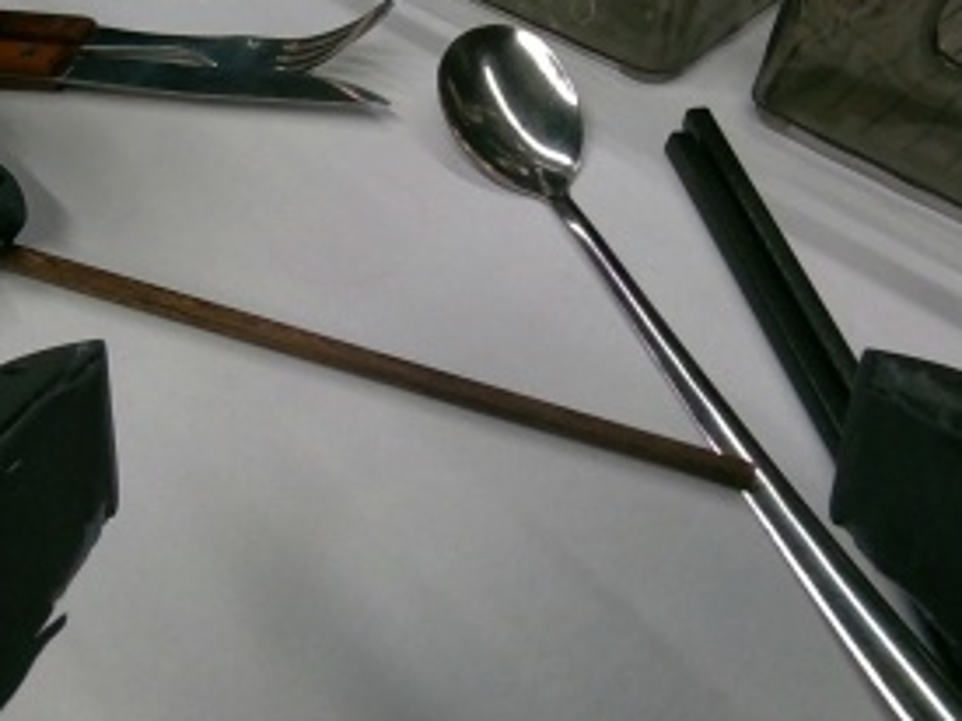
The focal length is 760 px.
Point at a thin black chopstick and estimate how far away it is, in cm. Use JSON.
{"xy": [799, 327], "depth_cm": 15.4}
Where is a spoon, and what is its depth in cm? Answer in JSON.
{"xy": [512, 99], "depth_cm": 19.4}
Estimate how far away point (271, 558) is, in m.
0.137
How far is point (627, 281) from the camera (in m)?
0.169
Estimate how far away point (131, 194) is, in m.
0.204
